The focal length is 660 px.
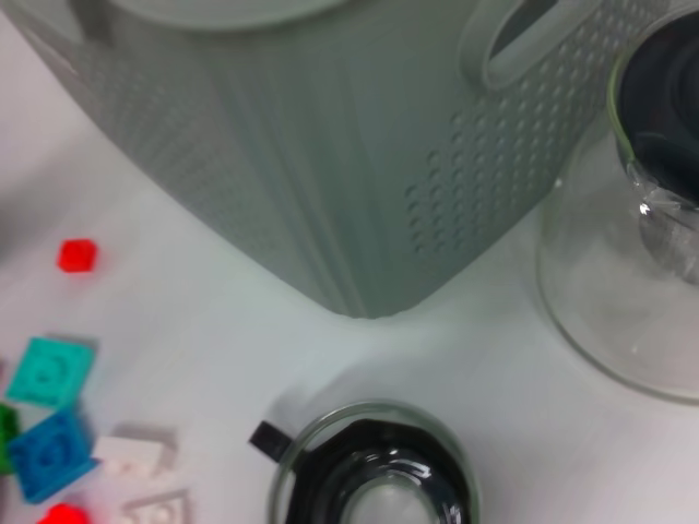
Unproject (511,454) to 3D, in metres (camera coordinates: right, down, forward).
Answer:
(0.064, 0.078, 0.275)

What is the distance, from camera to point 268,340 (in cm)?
32.3

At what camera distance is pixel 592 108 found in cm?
29.6

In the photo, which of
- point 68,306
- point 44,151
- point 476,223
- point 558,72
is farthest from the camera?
point 44,151

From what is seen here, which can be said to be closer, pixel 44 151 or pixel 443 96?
pixel 443 96

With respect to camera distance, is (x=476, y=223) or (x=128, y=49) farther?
(x=476, y=223)

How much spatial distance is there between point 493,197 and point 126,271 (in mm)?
203

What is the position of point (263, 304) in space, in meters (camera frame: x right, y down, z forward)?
(-0.046, 0.019, 0.333)

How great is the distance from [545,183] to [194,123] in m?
0.177

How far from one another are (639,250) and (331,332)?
0.482 ft

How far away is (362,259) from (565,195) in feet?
0.427

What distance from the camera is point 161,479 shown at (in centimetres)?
29.7

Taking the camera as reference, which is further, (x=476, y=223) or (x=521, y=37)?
(x=476, y=223)

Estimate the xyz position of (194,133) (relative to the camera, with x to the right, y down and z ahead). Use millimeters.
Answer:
(-52, -43, 215)

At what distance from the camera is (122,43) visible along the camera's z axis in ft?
0.603

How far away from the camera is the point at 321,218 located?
8.63 inches

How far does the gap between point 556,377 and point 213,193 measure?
16.5 cm

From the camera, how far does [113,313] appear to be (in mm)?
348

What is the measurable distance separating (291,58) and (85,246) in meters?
0.252

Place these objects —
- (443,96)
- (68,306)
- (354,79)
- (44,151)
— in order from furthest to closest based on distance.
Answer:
(44,151), (68,306), (443,96), (354,79)

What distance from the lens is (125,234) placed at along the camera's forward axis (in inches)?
14.67

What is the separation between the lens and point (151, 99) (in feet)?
0.713

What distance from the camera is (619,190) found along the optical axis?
316 mm
